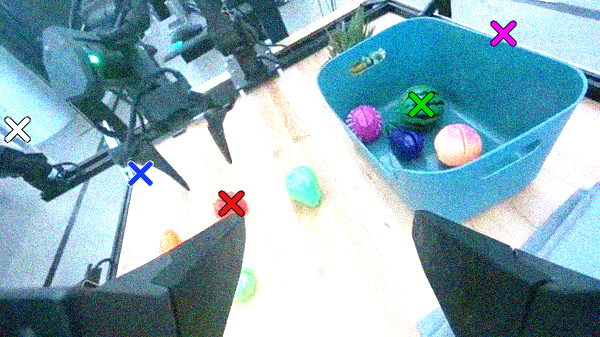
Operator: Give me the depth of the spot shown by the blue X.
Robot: roughly 69.1 centimeters
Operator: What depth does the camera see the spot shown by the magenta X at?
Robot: roughly 188.3 centimeters
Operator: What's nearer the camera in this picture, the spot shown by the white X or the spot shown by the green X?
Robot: the spot shown by the green X
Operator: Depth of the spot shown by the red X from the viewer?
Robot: roughly 45.6 centimeters
